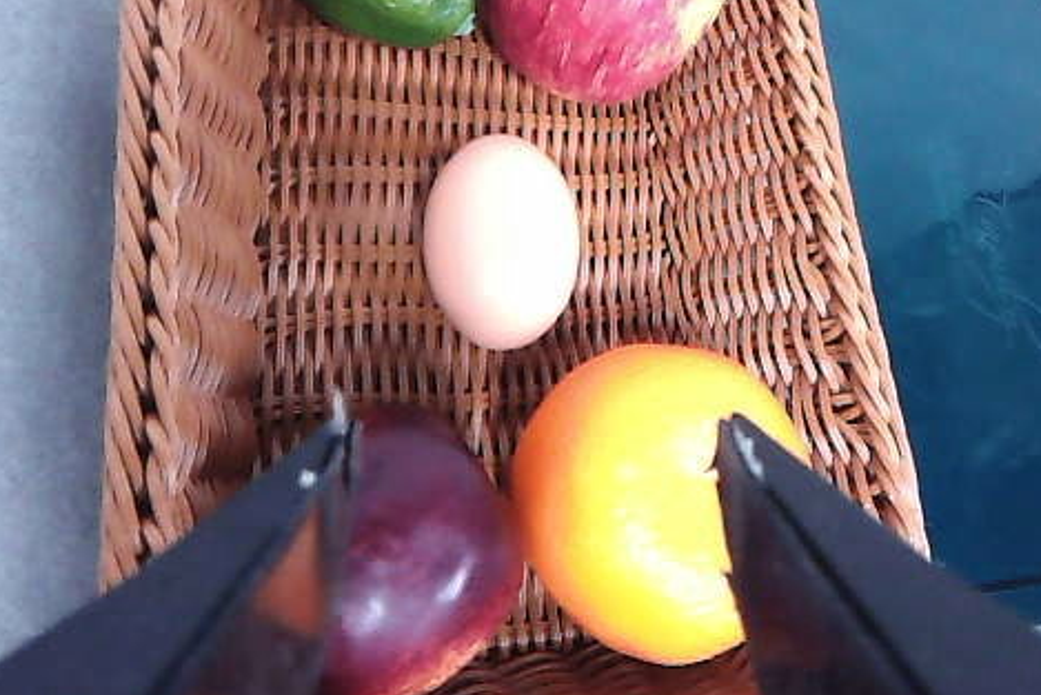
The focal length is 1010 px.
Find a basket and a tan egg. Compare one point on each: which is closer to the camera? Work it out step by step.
Basket: at (285, 140), depth ≈ 29.6 cm
Tan egg: at (502, 216), depth ≈ 26.9 cm
Depths: 26.9 < 29.6
Closer: tan egg
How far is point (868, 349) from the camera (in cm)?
27.8
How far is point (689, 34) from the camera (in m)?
0.296
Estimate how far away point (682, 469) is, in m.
0.240
